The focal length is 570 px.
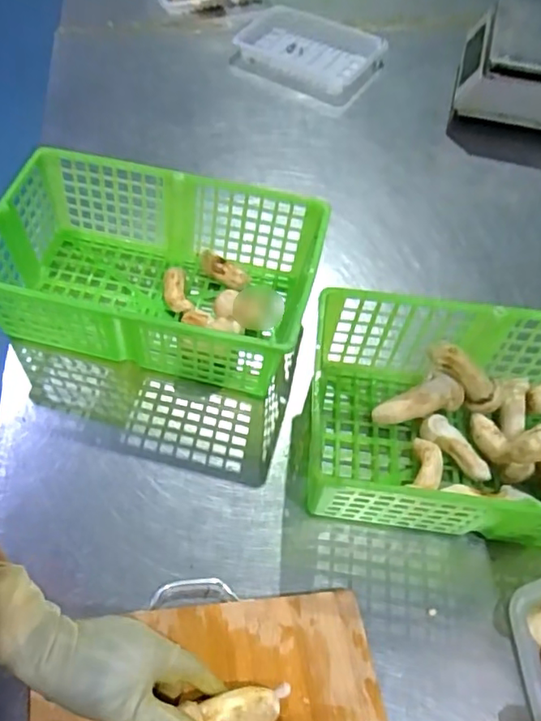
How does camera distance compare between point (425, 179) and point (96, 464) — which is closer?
point (96, 464)

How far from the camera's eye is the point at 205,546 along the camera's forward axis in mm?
506

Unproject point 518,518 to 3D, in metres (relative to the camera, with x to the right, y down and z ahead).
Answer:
(0.202, 0.136, 0.495)

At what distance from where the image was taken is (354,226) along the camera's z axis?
2.599 ft

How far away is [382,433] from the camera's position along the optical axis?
2.006ft

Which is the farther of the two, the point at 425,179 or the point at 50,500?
the point at 425,179

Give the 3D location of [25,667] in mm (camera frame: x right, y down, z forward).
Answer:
(-155, 196, 316)

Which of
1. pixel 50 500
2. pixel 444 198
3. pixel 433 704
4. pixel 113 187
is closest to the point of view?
pixel 433 704

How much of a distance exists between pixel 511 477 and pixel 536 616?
0.463 ft

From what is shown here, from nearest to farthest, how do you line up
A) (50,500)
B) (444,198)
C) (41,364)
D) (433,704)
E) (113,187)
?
1. (433,704)
2. (50,500)
3. (41,364)
4. (113,187)
5. (444,198)

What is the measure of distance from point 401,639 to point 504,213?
0.592 m

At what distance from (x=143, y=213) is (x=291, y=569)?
0.438 m

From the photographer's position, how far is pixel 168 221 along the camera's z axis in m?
0.693

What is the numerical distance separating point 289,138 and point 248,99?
0.111 metres

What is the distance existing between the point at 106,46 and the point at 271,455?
746 millimetres

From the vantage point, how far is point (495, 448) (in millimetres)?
587

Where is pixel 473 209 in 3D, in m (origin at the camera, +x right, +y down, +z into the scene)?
(0.259, -0.189, 0.852)

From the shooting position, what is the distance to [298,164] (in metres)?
0.844

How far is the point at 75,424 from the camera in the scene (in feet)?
1.844

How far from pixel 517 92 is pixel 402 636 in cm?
77.0

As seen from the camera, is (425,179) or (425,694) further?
(425,179)

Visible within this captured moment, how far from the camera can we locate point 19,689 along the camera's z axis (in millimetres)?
411

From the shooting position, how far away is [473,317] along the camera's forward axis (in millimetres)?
599
